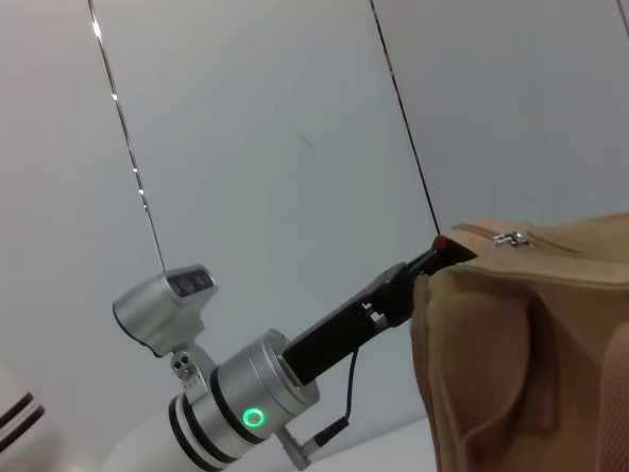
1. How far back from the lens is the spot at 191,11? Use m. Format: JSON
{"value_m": 0.881}
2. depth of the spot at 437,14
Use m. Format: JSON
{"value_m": 0.839}
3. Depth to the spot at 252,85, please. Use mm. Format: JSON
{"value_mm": 892}
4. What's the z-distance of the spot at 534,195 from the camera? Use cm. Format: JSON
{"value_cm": 76.1}
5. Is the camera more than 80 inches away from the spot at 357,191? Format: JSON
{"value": false}
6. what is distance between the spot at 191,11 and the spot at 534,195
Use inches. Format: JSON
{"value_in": 20.2}
